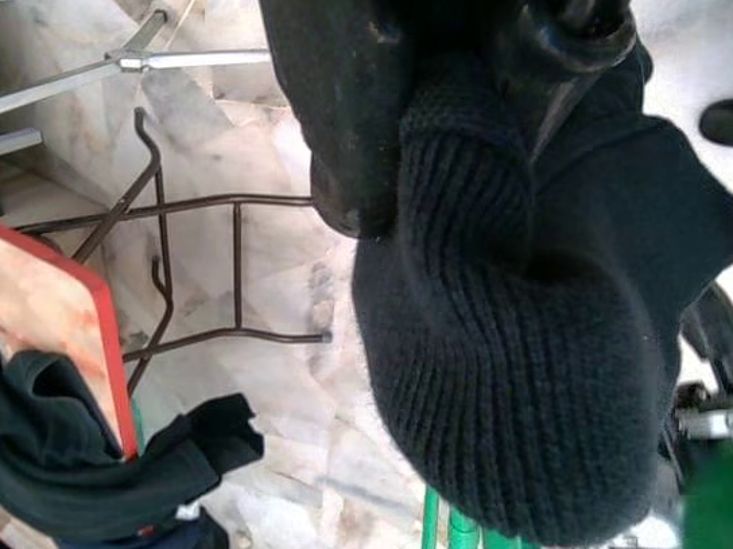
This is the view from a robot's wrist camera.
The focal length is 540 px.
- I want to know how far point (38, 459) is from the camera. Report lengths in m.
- 0.649 m.
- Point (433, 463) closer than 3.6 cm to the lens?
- No.
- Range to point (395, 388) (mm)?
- 65 mm.
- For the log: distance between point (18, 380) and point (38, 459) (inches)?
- 3.9 in.
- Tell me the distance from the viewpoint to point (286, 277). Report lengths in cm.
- 130.6 cm.
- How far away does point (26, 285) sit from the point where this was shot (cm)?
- 55.8 cm.
